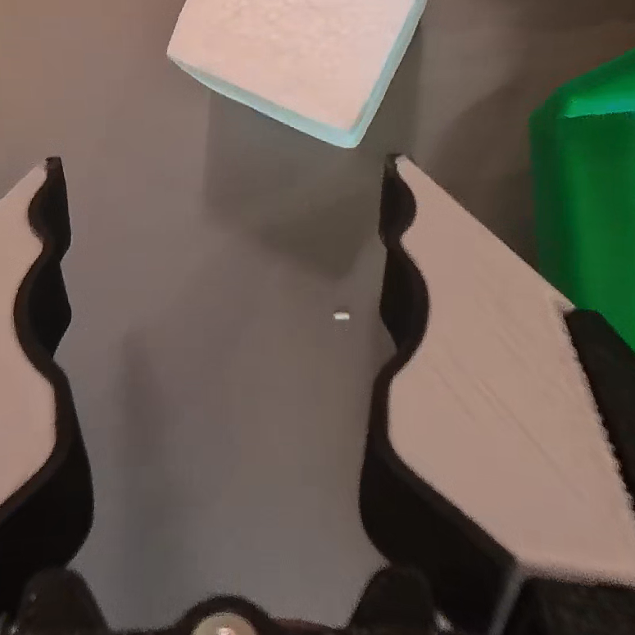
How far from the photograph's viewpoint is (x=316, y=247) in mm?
202

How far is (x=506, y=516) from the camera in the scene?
7.3cm

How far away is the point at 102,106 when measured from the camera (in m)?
0.197

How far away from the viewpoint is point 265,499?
216mm

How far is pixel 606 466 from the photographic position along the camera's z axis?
0.260 feet

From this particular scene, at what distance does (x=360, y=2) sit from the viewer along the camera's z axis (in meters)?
0.142

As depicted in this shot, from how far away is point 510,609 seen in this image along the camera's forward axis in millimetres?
70
